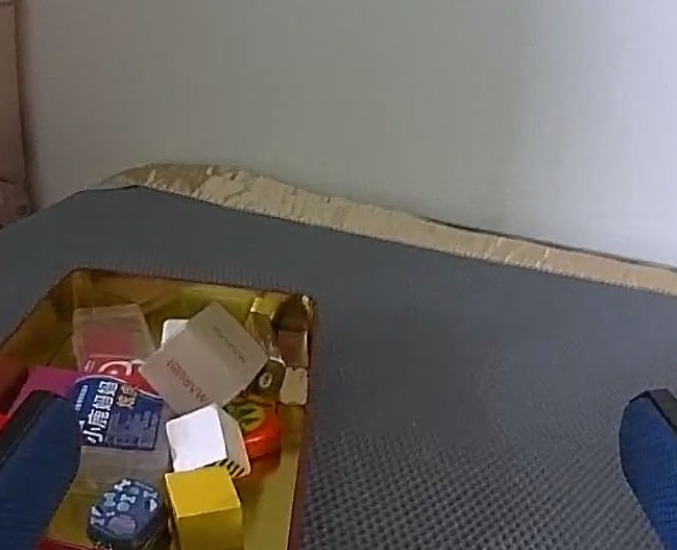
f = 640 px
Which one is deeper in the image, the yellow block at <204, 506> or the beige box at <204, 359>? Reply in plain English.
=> Between the beige box at <204, 359> and the yellow block at <204, 506>, the greater distance from the camera belongs to the beige box.
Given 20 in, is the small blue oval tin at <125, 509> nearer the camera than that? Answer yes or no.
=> yes
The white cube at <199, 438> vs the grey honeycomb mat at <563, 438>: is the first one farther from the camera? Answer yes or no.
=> no
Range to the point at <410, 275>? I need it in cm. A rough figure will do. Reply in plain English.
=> The depth of the point at <410, 275> is 61 cm.
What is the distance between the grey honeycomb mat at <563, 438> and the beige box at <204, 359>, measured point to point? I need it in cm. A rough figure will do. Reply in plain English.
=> The 3D distance between the grey honeycomb mat at <563, 438> and the beige box at <204, 359> comes to 24 cm.
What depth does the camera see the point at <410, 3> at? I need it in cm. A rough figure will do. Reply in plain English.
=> The camera is separated from the point at <410, 3> by 65 cm.
